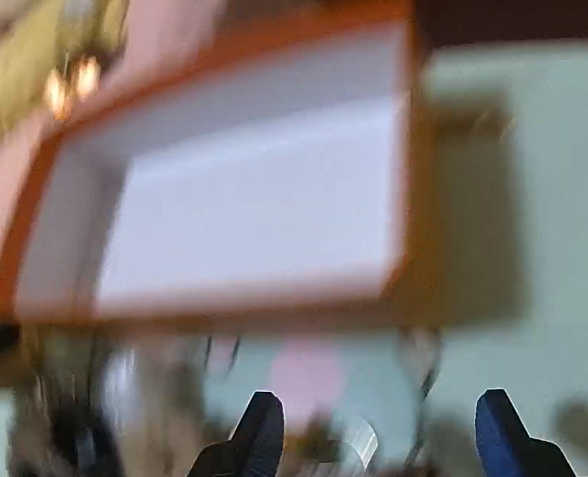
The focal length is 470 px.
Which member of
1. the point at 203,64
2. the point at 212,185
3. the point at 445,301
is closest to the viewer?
the point at 445,301

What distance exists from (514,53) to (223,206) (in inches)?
7.04

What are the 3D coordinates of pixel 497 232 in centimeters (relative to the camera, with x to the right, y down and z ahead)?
(8.3, -0.4, 18.1)

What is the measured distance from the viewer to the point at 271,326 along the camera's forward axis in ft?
0.621

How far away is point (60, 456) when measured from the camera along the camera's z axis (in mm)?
192

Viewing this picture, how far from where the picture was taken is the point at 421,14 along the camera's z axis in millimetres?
770

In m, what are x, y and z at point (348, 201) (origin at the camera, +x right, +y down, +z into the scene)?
(0.025, -0.017, 0.219)

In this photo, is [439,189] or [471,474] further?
[439,189]

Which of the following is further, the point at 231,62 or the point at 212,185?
the point at 212,185

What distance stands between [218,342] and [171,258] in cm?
6.4

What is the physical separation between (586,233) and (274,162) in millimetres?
161

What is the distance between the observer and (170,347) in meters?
0.228

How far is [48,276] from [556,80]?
0.314 meters

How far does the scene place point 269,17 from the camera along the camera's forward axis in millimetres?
699

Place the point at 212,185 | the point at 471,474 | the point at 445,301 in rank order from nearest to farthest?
the point at 471,474 < the point at 445,301 < the point at 212,185

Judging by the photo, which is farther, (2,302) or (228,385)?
(2,302)

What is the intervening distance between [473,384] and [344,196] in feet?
0.349

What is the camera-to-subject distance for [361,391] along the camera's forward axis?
0.177 m

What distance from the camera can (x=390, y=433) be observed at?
0.164 meters

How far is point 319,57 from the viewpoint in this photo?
0.224 metres

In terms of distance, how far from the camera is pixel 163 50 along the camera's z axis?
1.927 feet

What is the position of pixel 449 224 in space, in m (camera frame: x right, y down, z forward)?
(0.066, -0.007, 0.193)

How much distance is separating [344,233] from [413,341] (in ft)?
0.198
